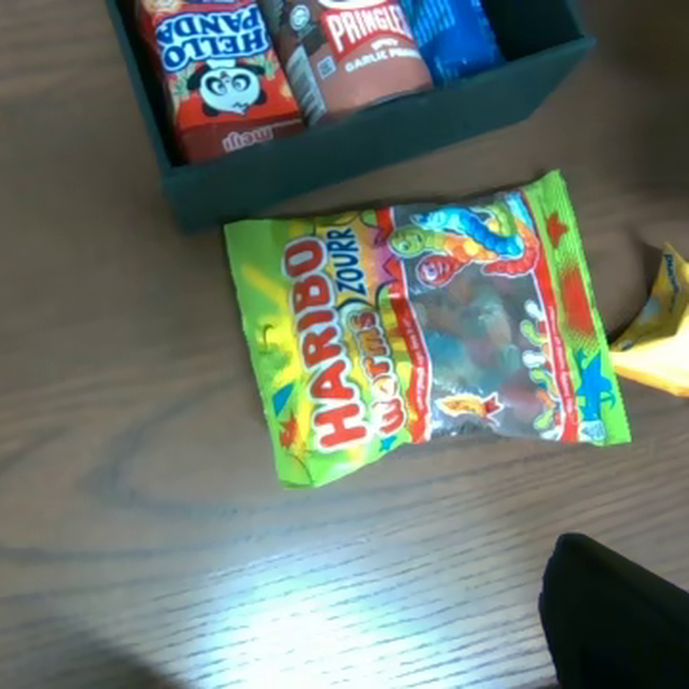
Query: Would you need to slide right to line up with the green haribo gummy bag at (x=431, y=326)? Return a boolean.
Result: true
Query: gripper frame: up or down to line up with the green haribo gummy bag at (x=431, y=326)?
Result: down
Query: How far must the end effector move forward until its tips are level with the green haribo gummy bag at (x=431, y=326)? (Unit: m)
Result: 0.203 metres
